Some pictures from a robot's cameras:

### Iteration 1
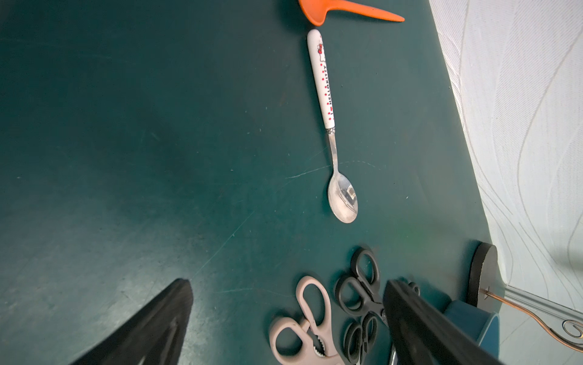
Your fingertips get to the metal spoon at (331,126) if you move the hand 4.2 centimeters right, 3.9 centimeters up and 13.8 centimeters forward.

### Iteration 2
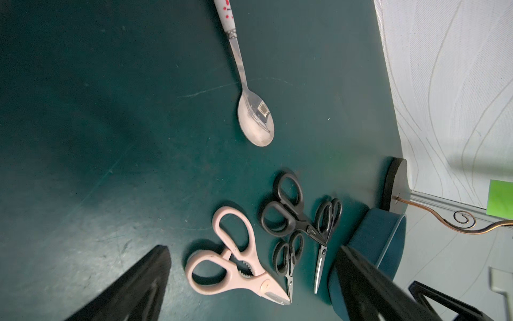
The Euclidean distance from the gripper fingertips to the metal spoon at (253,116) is 10.8 centimeters.

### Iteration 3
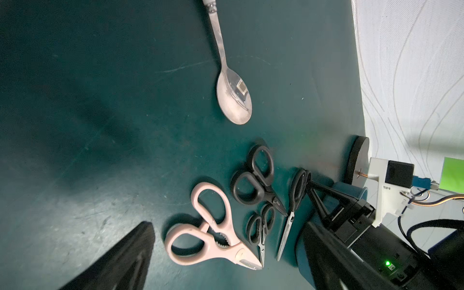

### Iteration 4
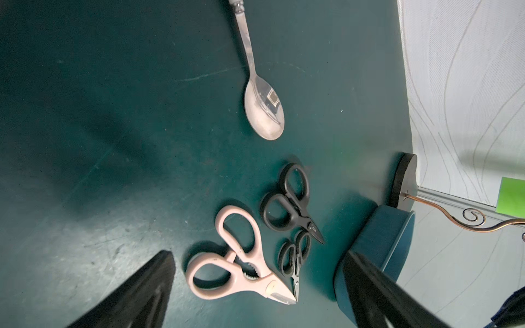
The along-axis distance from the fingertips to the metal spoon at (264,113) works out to 8.6 centimeters.
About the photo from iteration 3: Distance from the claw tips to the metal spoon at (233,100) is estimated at 10.1 centimeters.

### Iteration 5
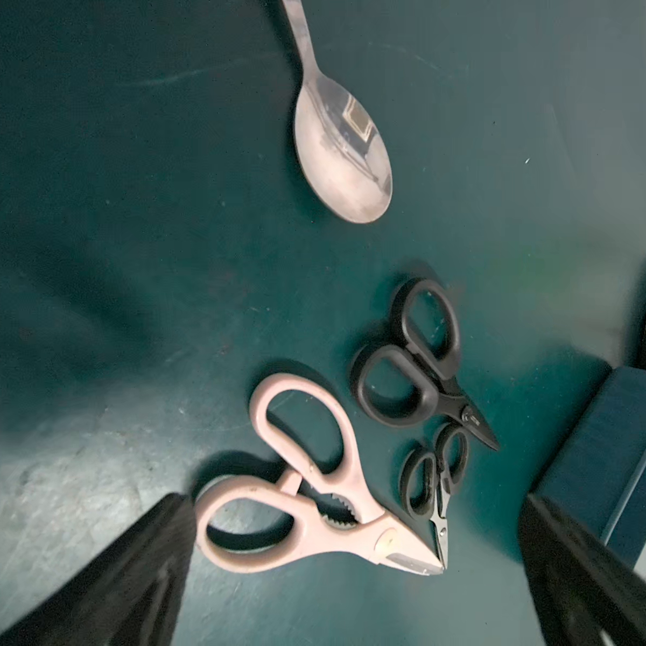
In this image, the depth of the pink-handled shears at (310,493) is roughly 17.2 centimeters.

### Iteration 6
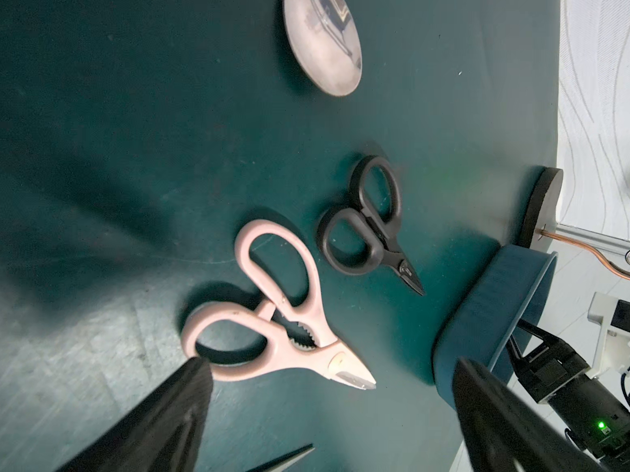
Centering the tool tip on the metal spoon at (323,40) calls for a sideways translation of 0.4 centimeters left.
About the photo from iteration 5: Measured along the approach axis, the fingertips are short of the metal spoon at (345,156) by 7.5 centimeters.
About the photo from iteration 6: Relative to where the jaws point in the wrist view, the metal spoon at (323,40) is 10.0 centimeters up.
